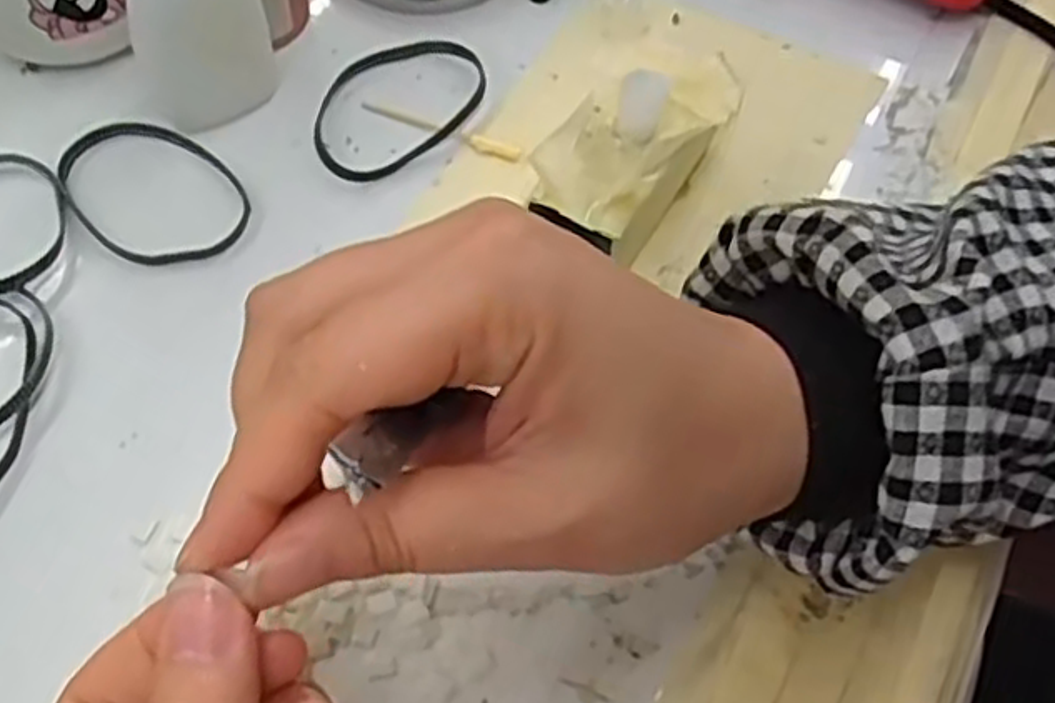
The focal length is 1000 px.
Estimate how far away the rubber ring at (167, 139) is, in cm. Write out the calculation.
Endpoints: (60, 193), (248, 193)
Actual size ≈ 6.1 cm
Size in pixels = 248 - 60 = 188 px
Distance = focal length · actual size / size in pixels = 1000 · 6.1 / 188 = 32.4 cm
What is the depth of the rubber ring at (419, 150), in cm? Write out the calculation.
Endpoints: (317, 157), (475, 53)
Actual size ≈ 6.5 cm
Size in pixels = √((475 - 317)² + (157 - 53)²) = 189 px
Distance = focal length · actual size / size in pixels = 1000 · 6.5 / 189 = 34.4 cm
